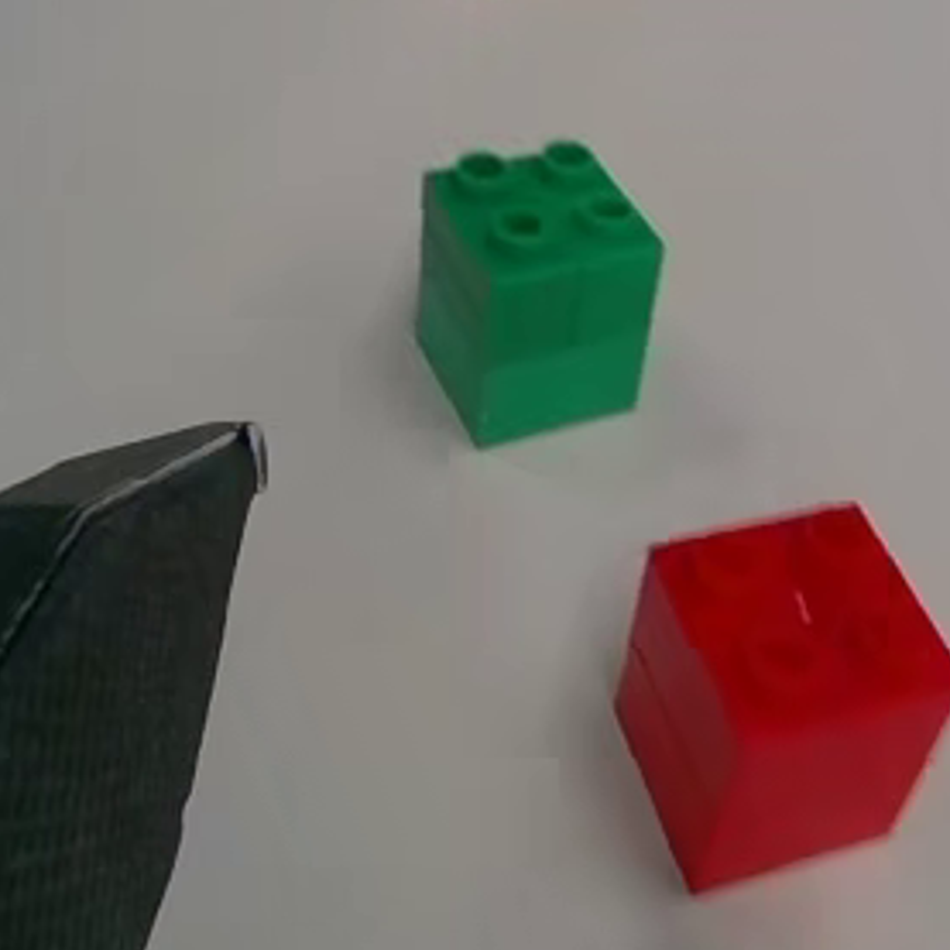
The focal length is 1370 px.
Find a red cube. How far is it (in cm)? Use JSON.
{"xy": [790, 694], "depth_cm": 16.3}
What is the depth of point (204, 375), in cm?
23.9
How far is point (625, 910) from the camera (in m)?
0.178
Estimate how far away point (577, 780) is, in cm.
19.1
